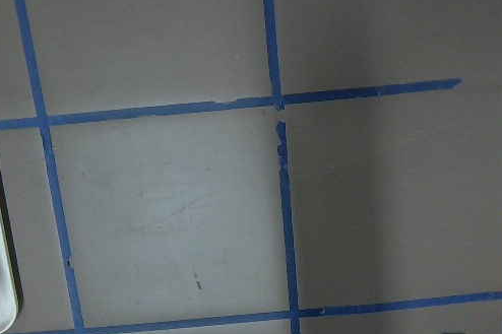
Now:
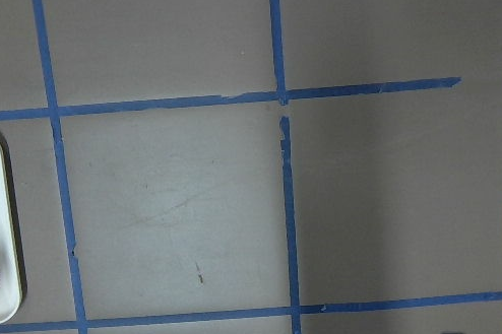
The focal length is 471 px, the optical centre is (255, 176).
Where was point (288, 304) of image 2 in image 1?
[287, 308]
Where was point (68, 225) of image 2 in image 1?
[63, 236]
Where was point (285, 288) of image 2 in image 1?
[283, 293]
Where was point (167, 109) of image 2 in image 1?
[160, 116]
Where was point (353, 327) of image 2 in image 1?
[352, 329]
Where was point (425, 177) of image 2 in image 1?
[424, 180]
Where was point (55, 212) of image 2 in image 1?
[49, 223]
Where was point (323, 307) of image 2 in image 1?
[322, 310]
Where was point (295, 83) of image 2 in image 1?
[291, 88]
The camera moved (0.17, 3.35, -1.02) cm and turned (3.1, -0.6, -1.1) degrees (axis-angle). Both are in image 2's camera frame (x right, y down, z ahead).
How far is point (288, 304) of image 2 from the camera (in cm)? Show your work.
Same point in image 1: (287, 308)
Lens distortion: small
Corrected for the turn = (287, 308) rotated by (-3.1, 0.6, 1.1) degrees = (290, 337)
Parallax in y = 337 - 304 = 33 px
Pixels from centre = 337 - 176 = 161 px
Depth = (focal length * move down - pixels from centre * move ahead) / parallax = (471 * 3.35 - 161 * (-1.02)) / 33 = (1577.85 - (-164.22)) / 33 = 1742.07 / 33 = 52.8 cm
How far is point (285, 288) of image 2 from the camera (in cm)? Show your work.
Same point in image 1: (283, 293)
Lens distortion: small
Corrected for the turn = (283, 293) rotated by (-3.1, 0.6, 1.1) degrees = (286, 321)
Parallax in y = 321 - 288 = 33 px
Pixels from centre = 321 - 176 = 145 px
Depth = (focal length * move down - pixels from centre * move ahead) / parallax = (471 * 3.35 - 145 * (-1.02)) / 33 = (1577.85 - (-147.9)) / 33 = 1725.75 / 33 = 52.3 cm
